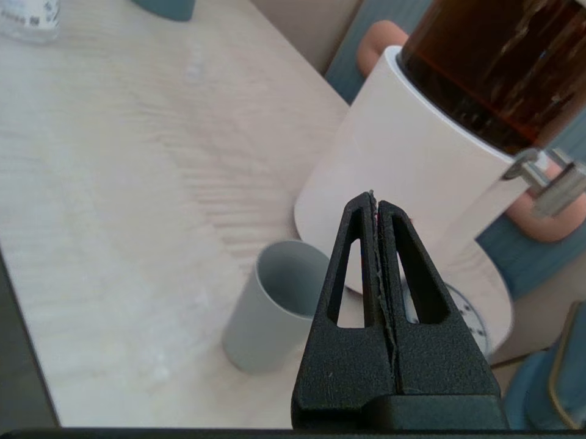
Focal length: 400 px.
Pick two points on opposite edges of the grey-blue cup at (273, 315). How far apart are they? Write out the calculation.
Actual size ≈ 13.3 cm
Endpoints: (248, 372), (306, 243)
Apparent size = √((306 − 248)² + (372 − 243)²) = 141 px
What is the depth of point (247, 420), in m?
0.34
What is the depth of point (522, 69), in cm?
33.6
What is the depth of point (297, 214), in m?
0.53
